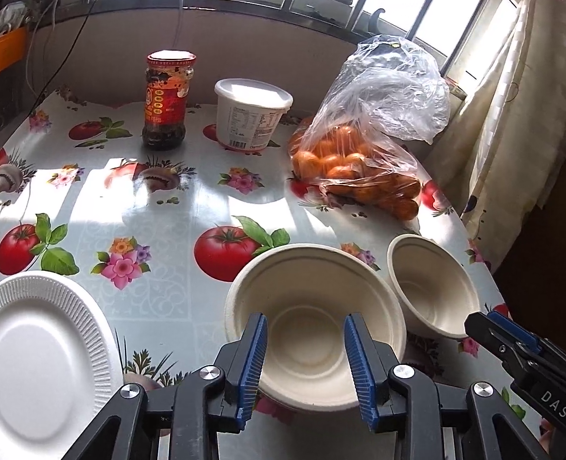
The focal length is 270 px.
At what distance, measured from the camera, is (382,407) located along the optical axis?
0.060m

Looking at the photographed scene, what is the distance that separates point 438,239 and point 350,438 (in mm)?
337

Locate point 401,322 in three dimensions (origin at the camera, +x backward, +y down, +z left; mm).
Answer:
(-185, 70, -90)

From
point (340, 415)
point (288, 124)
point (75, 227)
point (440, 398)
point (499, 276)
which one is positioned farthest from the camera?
point (499, 276)

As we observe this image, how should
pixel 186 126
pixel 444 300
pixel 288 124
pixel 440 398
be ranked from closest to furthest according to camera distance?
pixel 440 398, pixel 444 300, pixel 186 126, pixel 288 124

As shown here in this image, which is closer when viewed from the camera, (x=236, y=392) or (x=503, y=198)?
(x=236, y=392)

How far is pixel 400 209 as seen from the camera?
0.379m

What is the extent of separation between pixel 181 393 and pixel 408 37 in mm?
706

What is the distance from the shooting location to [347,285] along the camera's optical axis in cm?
22.5

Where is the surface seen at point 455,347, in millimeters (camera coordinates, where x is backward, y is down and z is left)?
(-249, 135, -200)

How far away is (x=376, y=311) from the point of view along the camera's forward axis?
0.680 feet

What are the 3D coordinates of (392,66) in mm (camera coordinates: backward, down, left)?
(-288, -217, -137)

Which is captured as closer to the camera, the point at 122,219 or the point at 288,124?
the point at 122,219

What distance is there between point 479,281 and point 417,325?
0.714 feet

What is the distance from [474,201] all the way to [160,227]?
0.564 m

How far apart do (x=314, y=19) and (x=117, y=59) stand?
1.301 ft

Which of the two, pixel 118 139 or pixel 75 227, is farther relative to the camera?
pixel 118 139

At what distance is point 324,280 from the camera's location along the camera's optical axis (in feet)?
0.751

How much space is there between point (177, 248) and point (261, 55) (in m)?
0.428

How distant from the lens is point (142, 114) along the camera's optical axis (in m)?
0.419

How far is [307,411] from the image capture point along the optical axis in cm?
13.7

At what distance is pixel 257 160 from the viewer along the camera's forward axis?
0.396 m

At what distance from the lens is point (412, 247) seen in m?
0.284
